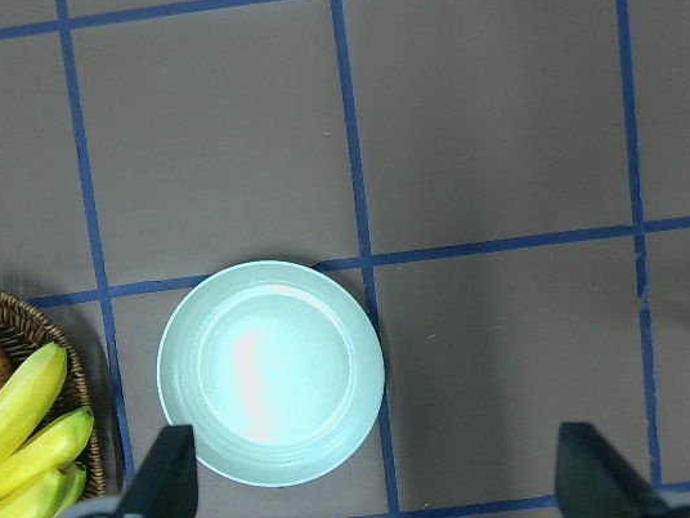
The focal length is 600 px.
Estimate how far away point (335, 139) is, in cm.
52.2
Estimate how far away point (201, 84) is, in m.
0.52
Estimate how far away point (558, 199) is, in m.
0.52
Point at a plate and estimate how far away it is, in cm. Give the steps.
Pixel: (272, 366)
Edges: (200, 283), (342, 461)
Size in pixels = sqrt((342 - 200)^2 + (461 - 283)^2) = 228 px
Physical size: about 19.6 cm
Distance from the camera = focal length * physical size / size in pixels = 600 * 19.6 / 228 = 51.6 cm
